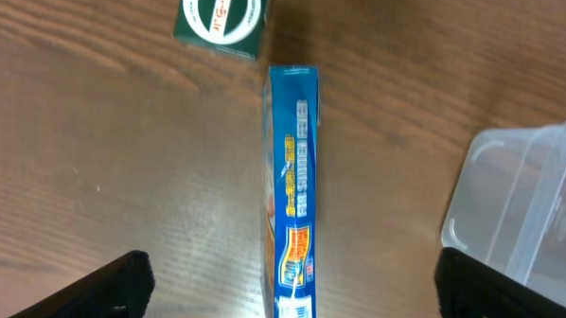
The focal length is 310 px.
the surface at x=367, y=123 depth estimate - 0.258 m
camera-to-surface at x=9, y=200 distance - 0.260 m
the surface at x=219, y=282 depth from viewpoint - 0.273 m
